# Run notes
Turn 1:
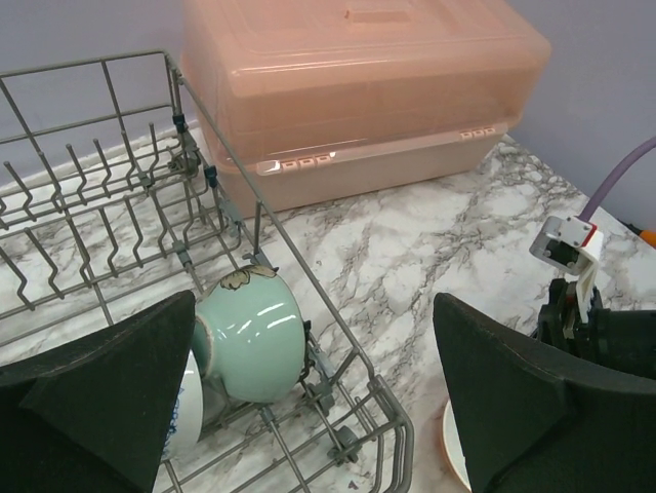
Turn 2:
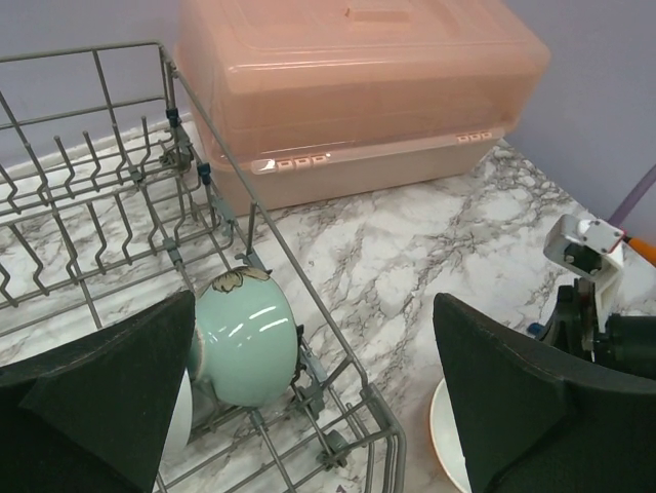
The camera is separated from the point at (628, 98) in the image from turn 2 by 0.587 metres.
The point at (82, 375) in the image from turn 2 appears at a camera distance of 0.083 metres.
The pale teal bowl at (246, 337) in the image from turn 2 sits 0.297 metres from the camera.
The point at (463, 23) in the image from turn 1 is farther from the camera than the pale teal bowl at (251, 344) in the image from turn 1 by 0.166 metres.
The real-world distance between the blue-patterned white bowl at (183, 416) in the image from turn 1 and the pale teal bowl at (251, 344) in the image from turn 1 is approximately 0.067 metres.
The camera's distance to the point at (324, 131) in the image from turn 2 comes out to 0.425 metres.
